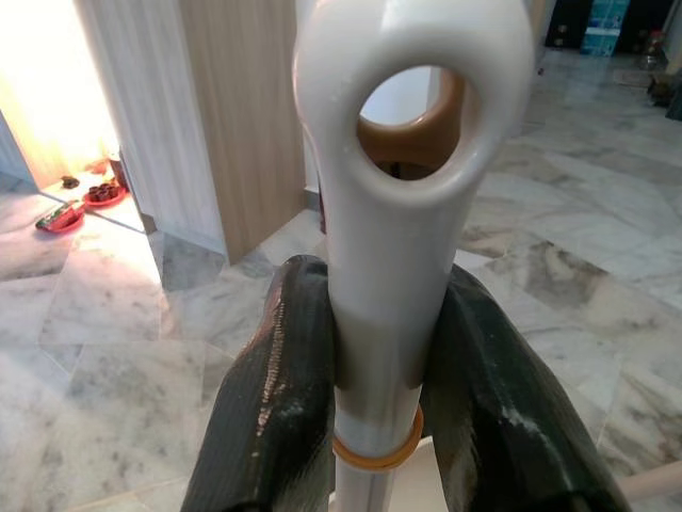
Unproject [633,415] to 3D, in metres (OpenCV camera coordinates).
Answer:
(0.600, 0.340, 0.915)

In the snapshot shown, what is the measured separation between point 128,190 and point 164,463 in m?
1.128

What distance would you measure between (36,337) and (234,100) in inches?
30.47

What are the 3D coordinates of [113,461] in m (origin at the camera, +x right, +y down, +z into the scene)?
(-0.455, 0.404, 0.843)

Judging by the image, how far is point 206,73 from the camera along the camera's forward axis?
3.314ft

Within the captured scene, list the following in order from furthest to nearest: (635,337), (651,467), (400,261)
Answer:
(635,337) > (651,467) > (400,261)

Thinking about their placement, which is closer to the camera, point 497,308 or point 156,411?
point 497,308

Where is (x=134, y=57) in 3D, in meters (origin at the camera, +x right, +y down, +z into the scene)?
(-0.508, -0.470, 1.038)

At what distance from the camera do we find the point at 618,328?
3.645ft

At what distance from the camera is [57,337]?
3.541ft

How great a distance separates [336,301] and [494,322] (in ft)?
0.086

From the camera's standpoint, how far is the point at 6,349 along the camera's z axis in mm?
1051

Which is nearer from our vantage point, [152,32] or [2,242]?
[152,32]

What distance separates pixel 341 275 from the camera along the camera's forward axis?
0.070m

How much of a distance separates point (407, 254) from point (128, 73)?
4.065ft

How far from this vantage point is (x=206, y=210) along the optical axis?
1.221 meters

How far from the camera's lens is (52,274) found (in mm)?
1274

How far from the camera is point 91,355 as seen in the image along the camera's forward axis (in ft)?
3.401

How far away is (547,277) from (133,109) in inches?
48.89

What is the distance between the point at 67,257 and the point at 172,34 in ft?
2.601

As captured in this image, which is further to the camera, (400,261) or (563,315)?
(563,315)

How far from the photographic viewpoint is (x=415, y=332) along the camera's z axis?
75mm

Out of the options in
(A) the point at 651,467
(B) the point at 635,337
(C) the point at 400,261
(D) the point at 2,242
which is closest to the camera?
(C) the point at 400,261
